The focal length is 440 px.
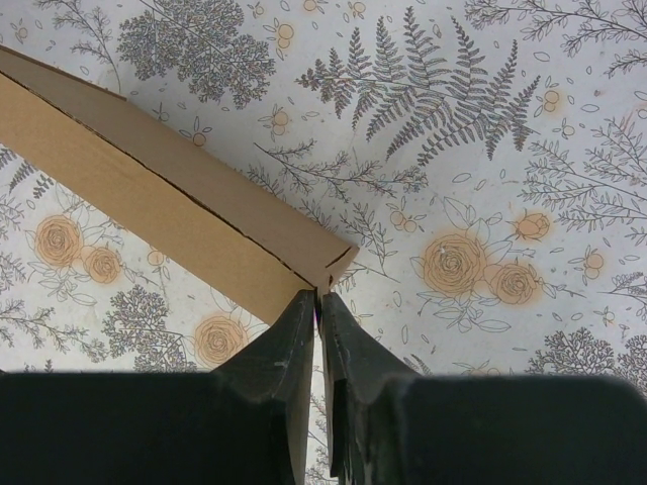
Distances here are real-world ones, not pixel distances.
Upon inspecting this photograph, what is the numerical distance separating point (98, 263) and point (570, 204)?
333 millimetres

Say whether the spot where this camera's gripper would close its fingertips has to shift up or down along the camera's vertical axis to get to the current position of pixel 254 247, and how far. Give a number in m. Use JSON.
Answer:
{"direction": "up", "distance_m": 0.018}

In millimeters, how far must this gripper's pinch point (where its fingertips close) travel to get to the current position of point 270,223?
69

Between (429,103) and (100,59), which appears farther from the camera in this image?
(100,59)

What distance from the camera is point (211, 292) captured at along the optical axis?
12.34 inches

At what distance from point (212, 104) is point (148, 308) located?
15.6cm

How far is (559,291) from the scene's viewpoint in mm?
284

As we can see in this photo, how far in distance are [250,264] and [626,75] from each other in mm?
272

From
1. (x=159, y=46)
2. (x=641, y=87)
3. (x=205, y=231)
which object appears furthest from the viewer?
(x=159, y=46)

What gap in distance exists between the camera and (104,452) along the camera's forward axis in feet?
0.098

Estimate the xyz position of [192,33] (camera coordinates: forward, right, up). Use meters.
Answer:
(0.311, -0.094, 0.149)

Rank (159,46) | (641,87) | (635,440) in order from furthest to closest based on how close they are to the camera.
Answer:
(159,46) → (641,87) → (635,440)

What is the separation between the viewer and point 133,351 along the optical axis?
32.2 cm

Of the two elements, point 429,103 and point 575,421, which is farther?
point 429,103

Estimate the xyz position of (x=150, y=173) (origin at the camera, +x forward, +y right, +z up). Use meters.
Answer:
(0.168, -0.067, 0.027)

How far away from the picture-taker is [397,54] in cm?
29.4

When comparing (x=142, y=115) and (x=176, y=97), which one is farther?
(x=176, y=97)

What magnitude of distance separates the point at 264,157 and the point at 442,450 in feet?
0.950

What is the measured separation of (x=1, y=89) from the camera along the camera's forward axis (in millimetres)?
179

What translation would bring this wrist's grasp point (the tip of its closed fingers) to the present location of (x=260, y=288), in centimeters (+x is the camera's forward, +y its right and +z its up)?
(1.7, -2.2, 0.3)

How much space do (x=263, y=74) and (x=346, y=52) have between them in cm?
5.9

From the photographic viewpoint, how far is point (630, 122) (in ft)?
0.909

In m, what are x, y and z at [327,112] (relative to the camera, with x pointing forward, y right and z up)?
(0.301, 0.002, 0.089)

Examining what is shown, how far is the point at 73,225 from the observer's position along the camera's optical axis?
1.069 feet

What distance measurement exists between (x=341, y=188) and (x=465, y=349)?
0.449 feet

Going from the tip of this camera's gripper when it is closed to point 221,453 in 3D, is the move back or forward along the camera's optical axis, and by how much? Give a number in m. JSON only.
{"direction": "back", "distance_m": 0.106}

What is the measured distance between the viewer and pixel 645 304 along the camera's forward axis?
0.278 m
